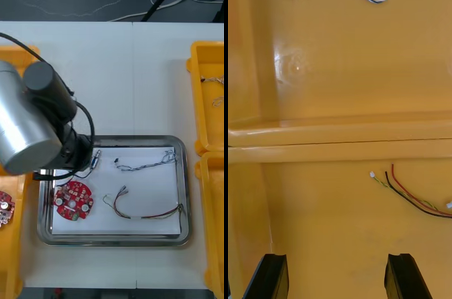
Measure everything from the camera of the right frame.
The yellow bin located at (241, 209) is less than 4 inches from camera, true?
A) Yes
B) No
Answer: B)
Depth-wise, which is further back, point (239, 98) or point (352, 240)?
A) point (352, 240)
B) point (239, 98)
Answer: A)
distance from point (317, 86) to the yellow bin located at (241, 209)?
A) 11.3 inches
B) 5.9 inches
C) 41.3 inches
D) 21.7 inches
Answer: B)
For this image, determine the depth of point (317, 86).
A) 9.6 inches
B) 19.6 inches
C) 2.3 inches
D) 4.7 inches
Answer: A)
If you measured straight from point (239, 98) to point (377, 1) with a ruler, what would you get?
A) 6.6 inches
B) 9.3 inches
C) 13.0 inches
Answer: A)
